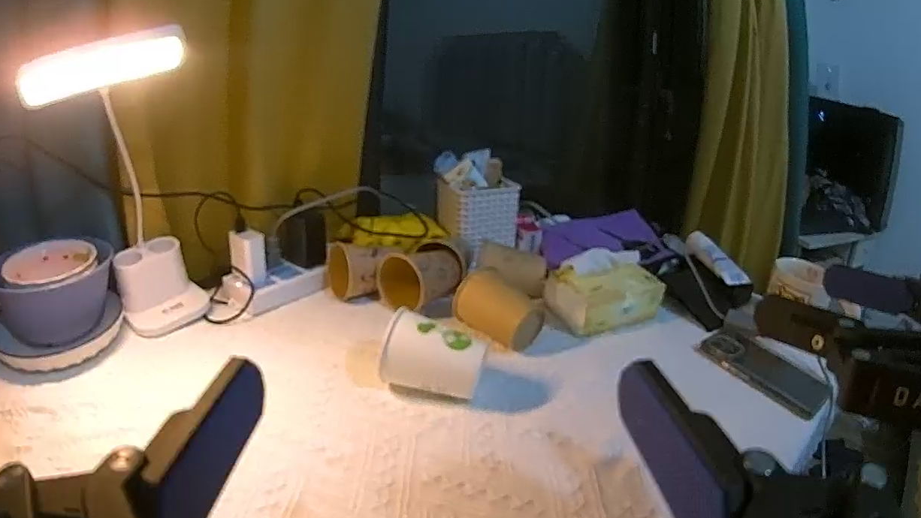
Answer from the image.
### Destination is the purple bowl at (50, 315). Moving the tissue box at (626, 294) there: closer to the camera or farther from the camera?
1) farther 2) closer
2)

### If the fingers spread to 7.2 inches, is the white paper cup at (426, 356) too wide for them?
1) Yes 2) No
2)

### Toward which side of the frame must the tissue box at (626, 294) be moved to get to the purple bowl at (50, 315)? Pick left or right.
1) left 2) right
1)

### Looking at the picture, would you say the tissue box at (626, 294) is left or right of the white paper cup?
1) right 2) left
1)

